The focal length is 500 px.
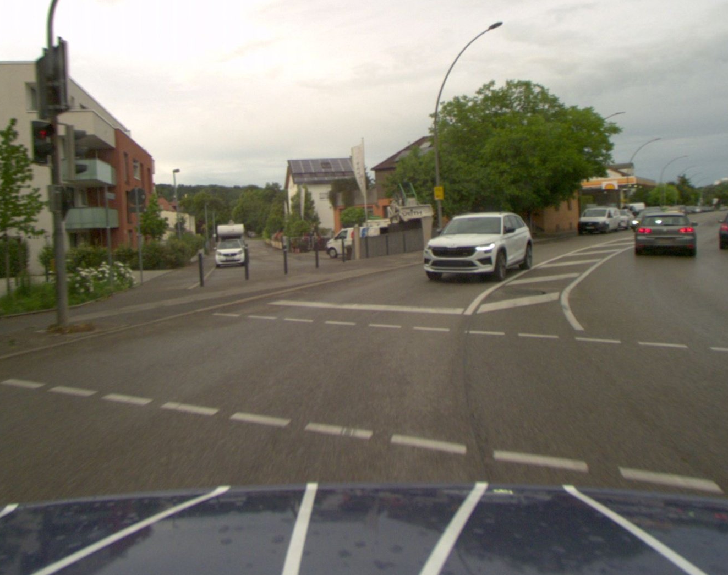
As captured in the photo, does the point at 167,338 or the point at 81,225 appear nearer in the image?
the point at 167,338

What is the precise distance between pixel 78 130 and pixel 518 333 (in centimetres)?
2838

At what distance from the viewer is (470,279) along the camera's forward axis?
13996 mm

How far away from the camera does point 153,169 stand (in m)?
45.6

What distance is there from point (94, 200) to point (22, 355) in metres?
30.3

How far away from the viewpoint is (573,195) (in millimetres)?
37148

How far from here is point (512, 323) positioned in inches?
333

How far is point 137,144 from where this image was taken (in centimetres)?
3817

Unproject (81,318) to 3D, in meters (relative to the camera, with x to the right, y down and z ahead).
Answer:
(-5.23, 0.58, 8.86)

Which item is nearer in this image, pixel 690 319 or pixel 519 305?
pixel 690 319

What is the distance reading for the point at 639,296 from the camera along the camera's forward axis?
10873mm

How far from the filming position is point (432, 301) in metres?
10.5

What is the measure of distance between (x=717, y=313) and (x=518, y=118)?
84.9 feet

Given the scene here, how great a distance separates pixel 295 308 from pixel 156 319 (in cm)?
260

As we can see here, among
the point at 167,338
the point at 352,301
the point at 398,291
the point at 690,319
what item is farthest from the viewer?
the point at 398,291

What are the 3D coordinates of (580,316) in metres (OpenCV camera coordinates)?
(3.61, 0.44, 9.03)

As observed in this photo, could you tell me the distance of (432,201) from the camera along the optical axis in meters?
28.2

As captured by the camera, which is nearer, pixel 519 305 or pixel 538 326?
pixel 538 326

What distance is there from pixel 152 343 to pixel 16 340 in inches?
86.7

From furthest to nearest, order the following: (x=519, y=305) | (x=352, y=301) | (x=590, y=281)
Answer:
(x=590, y=281)
(x=352, y=301)
(x=519, y=305)

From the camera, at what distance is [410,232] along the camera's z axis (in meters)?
24.8

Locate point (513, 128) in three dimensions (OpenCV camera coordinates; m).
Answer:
(9.19, -10.05, 31.61)

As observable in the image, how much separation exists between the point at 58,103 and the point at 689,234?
17.8m
